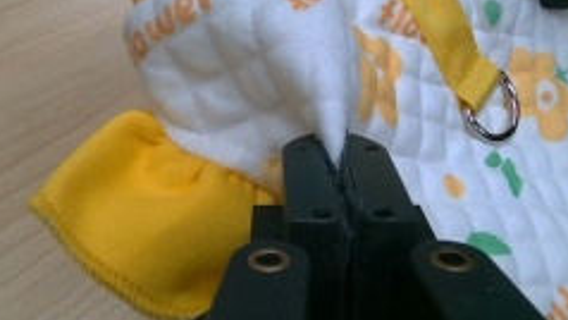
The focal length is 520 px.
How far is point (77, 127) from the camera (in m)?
0.22
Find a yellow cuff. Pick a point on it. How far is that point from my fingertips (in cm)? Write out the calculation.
Where the fingertips would meet: at (321, 182), depth ≈ 11.4 cm
Yellow cuff: at (144, 208), depth ≈ 11.6 cm
Ahead = object depth - fingertip depth = 11.6 - 11.4 = 0.2 cm
Right of the fingertips ≈ -3.9 cm
Down from the fingertips ≈ 0.6 cm
Distance = sqrt(ahead^2 + right^2 + down^2) = sqrt(0.2^2 + (-3.9)^2 + 0.6^2) = 4.0 cm
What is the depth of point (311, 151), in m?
0.10
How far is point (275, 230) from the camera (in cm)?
8.6
